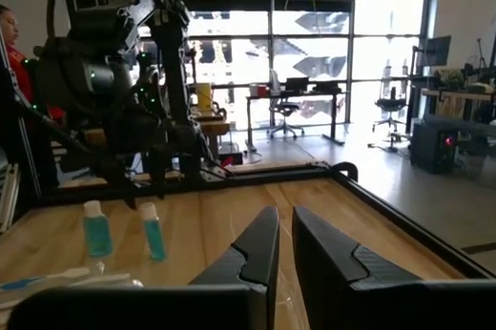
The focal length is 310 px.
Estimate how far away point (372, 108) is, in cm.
468.8
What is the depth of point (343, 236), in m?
0.082
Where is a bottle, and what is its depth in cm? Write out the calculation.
Location: (97, 237)
Endpoints: (91, 201), (101, 256)
Size in pixels = sqrt((101 - 91)^2 + (256 - 201)^2) = 56 px
Real size ≈ 9.2 cm
Depth = focal length * real size / size in pixels = 310 * 9.2 / 56 = 50.9 cm
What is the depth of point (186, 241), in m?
0.539
